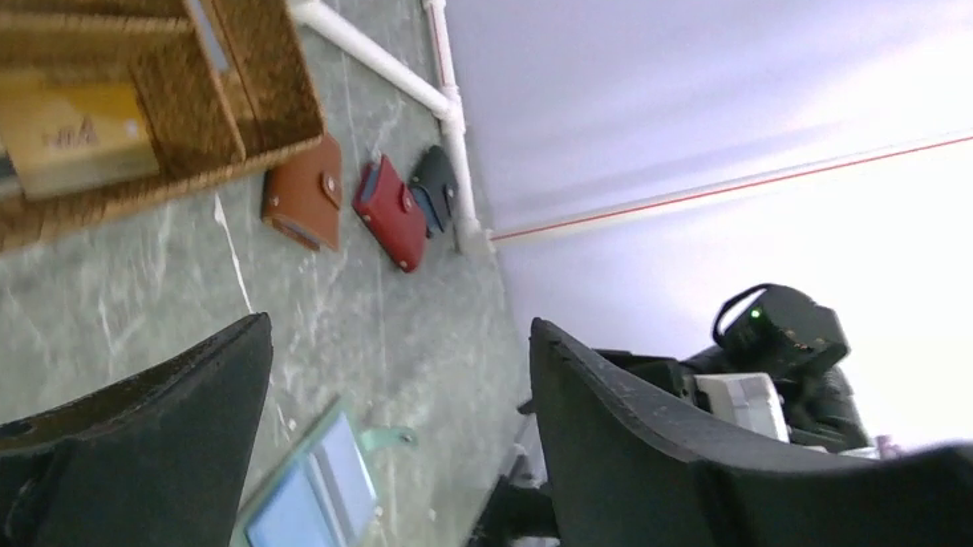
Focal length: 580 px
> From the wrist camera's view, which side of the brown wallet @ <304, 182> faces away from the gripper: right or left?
left
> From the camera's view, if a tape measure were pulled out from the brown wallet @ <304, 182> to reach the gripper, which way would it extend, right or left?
right
